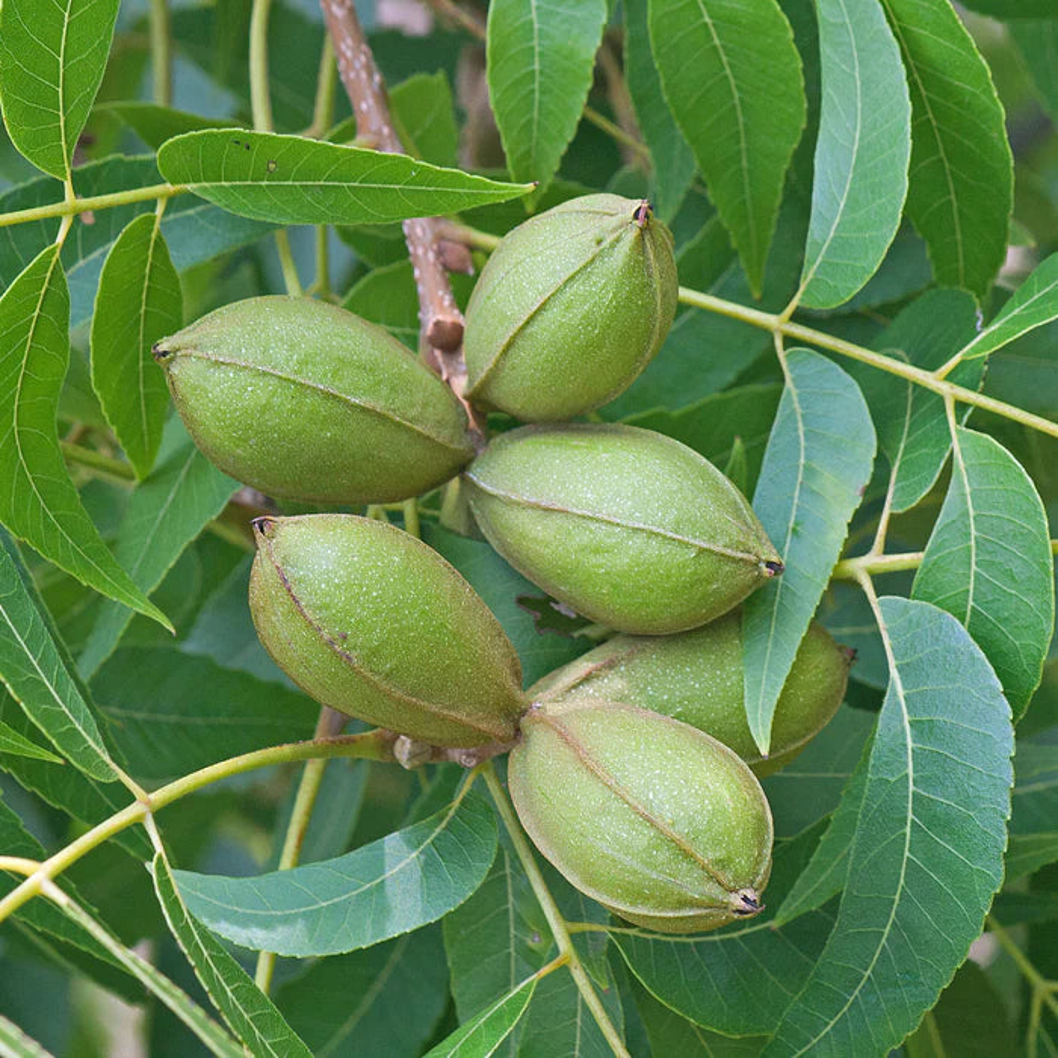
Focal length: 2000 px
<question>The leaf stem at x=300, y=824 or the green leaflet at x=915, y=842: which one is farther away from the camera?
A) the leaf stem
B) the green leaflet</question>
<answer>A</answer>
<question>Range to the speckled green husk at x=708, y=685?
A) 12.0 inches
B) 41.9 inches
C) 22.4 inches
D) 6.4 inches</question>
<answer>A</answer>
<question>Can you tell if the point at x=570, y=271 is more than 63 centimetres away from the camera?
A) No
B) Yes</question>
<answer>A</answer>
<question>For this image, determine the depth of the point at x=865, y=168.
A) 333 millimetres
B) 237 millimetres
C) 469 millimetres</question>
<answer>A</answer>
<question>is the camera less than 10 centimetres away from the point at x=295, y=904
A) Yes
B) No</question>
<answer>B</answer>
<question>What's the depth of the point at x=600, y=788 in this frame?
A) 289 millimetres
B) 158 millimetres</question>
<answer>A</answer>
